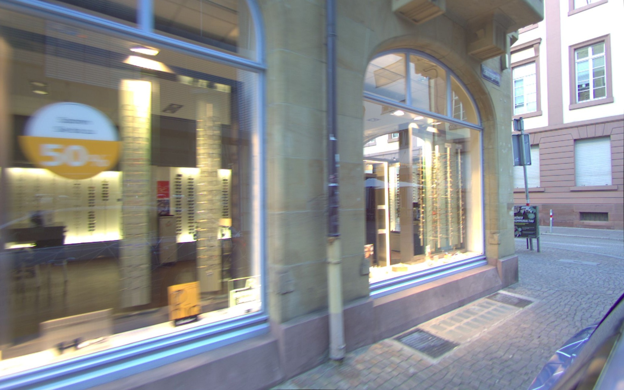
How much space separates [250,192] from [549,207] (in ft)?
59.6

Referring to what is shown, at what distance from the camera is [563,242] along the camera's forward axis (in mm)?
10279

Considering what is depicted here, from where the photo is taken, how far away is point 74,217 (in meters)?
8.19

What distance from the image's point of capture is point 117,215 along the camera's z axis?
28.7 ft

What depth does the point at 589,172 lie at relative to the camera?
15095 mm

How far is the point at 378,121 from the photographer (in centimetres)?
720

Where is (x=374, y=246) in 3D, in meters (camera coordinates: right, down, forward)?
(2.00, 1.59, 9.59)

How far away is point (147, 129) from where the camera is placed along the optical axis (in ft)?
8.46

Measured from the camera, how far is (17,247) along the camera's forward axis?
6.52m

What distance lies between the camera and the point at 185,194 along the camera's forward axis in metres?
7.93

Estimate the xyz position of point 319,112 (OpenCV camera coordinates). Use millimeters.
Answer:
(108, -685, 2924)

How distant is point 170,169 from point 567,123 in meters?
17.8

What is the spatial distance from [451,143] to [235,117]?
3764 millimetres

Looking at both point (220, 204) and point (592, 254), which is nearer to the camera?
point (220, 204)

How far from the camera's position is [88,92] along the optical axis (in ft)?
16.5

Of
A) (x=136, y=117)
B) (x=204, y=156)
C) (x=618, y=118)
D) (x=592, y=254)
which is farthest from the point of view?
(x=618, y=118)

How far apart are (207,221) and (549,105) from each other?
19130 millimetres

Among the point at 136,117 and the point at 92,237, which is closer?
the point at 136,117

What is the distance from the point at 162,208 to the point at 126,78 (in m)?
5.83

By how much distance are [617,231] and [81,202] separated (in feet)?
62.6

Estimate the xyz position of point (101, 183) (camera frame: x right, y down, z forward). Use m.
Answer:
(-5.48, -0.19, 8.57)

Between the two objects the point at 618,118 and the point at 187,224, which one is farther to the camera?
the point at 618,118

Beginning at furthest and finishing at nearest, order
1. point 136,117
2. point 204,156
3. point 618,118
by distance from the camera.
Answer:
point 618,118 > point 204,156 > point 136,117
